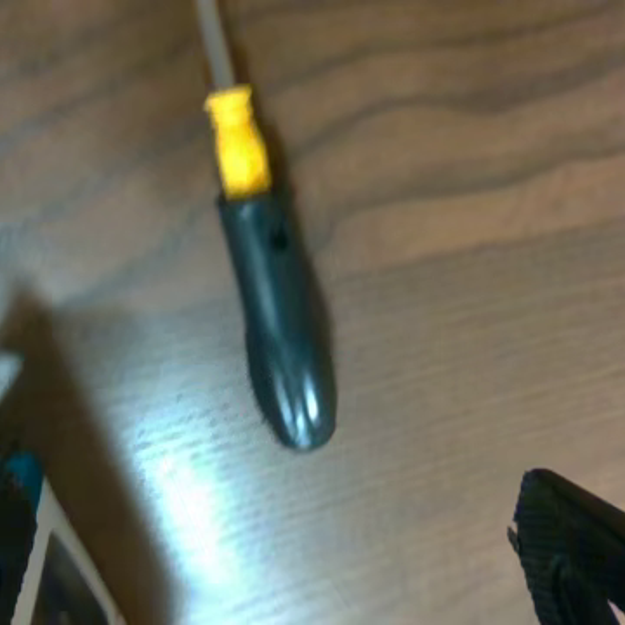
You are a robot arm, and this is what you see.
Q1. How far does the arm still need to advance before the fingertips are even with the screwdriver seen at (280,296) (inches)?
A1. 2.3 inches ahead.

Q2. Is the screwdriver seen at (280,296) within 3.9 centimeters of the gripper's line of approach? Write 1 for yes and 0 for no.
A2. 1

